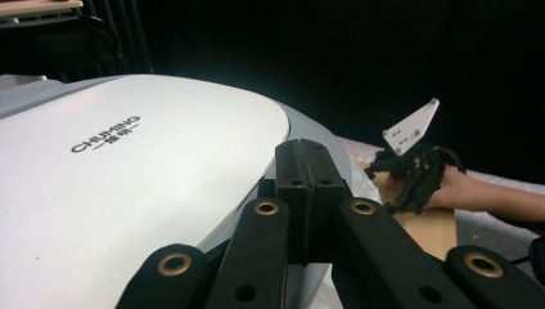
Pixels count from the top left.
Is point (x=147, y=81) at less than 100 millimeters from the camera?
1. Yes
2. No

2. No

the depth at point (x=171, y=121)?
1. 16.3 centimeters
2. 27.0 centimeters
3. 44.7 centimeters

1. 16.3 centimeters

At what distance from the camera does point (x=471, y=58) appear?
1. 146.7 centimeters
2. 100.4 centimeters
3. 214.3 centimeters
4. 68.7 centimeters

2. 100.4 centimeters

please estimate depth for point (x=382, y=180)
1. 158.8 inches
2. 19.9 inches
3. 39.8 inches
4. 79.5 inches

2. 19.9 inches

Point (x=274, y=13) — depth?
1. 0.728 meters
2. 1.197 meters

2. 1.197 meters

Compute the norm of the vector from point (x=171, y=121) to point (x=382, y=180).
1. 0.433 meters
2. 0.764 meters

1. 0.433 meters

